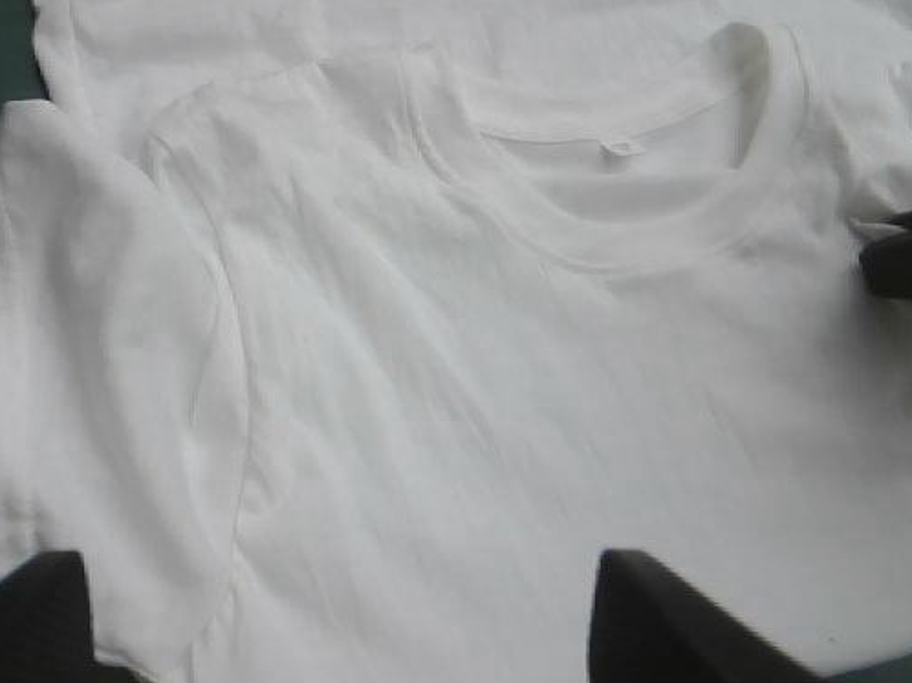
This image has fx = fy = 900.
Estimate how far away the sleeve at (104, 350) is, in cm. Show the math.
Real span ≈ 16.7 cm
Edges: (104, 149), (104, 660)
Span in the image = 660 - 149 = 511 px
Depth = focal length × real span / span in the image = 900 × 16.7 / 511 = 29.4 cm
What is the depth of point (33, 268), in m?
0.312
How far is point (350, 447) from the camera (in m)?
0.315
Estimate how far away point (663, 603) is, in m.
0.099
